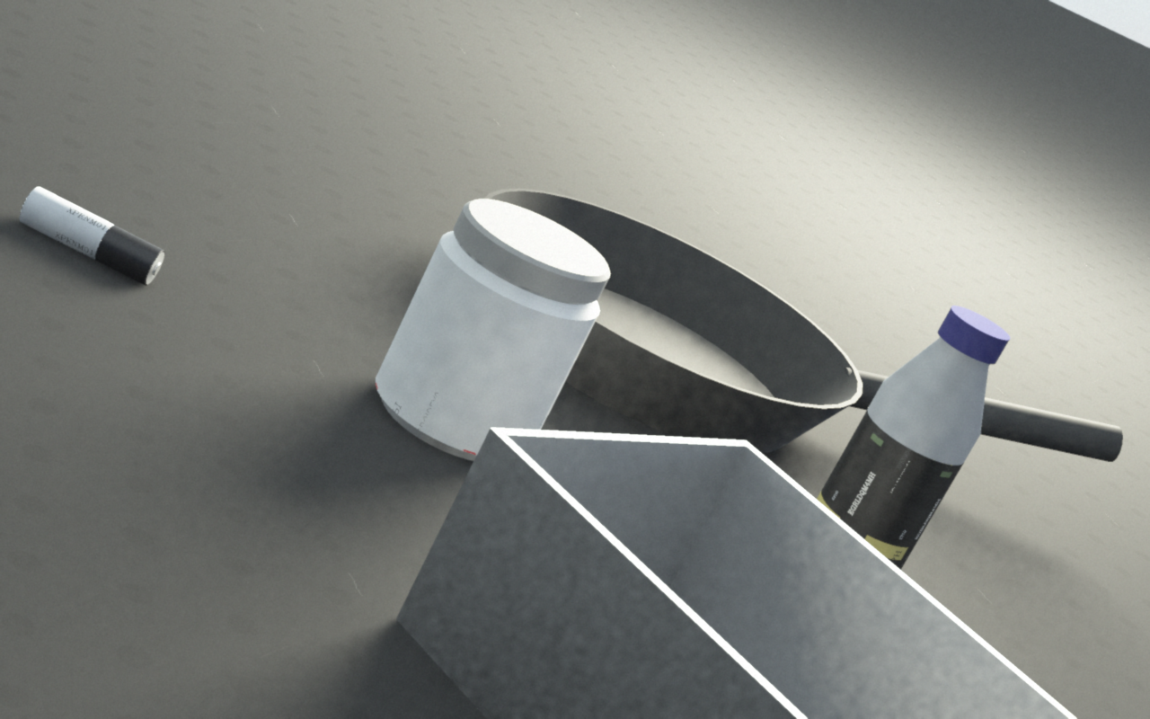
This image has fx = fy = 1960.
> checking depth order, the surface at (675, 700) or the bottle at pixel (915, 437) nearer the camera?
The surface at (675, 700)
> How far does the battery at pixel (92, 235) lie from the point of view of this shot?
Roughly 89.2cm
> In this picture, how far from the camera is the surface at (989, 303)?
Roughly 168.4cm
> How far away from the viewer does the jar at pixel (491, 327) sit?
Roughly 86.0cm
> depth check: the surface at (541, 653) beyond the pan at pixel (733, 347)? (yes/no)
No
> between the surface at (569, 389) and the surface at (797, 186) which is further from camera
The surface at (797, 186)
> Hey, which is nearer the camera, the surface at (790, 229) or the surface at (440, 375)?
The surface at (440, 375)
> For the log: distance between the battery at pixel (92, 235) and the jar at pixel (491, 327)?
Roughly 19.0cm
